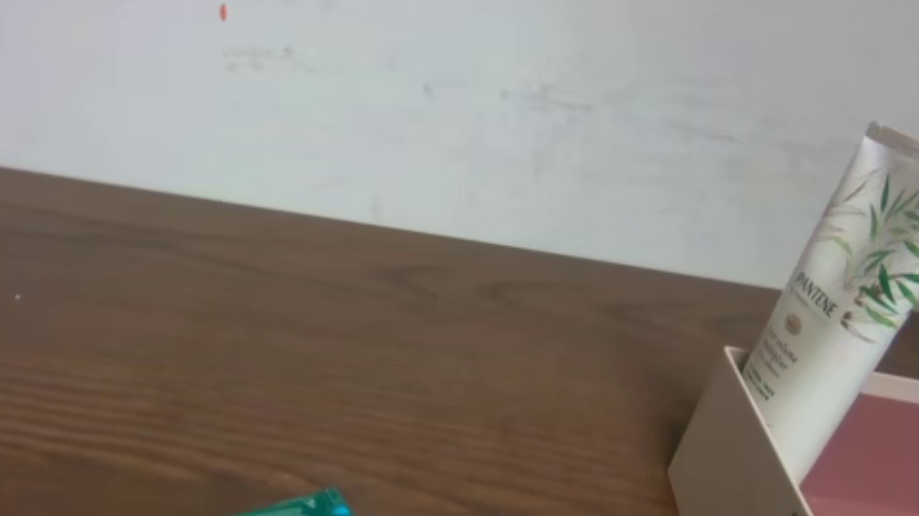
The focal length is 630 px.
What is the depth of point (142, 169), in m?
0.569
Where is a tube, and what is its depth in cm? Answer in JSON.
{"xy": [910, 194], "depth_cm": 23.4}
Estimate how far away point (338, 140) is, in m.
0.559
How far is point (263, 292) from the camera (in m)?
0.465
